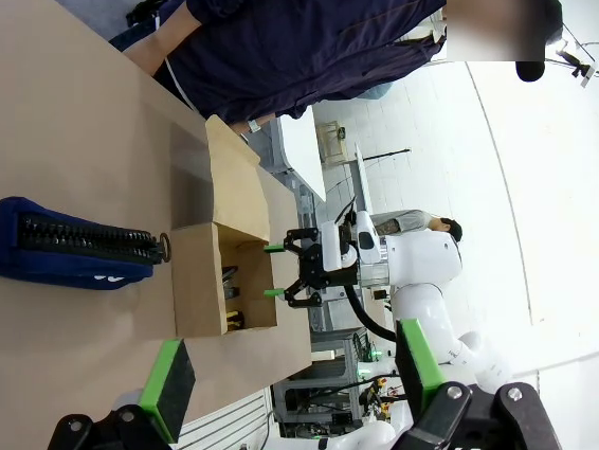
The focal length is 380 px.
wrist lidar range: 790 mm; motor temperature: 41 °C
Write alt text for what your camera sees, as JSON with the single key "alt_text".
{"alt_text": "Sideways view of a workbench with an open cardboard box, a dark blue zipped pouch, a white robot arm with a black gripper, and a person in dark clothing standing nearby."}
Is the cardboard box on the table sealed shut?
No, it's open.
Could you estimate how far the box at (x=196, y=291) is from the camera? (Unit: meters)
About 0.58 m.
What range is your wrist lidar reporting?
790 mm
From the camera, how far is the spot at (x=55, y=75)? (Unit: meters)
The camera is 0.40 m from the spot at (x=55, y=75).
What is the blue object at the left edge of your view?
A zipped pouch
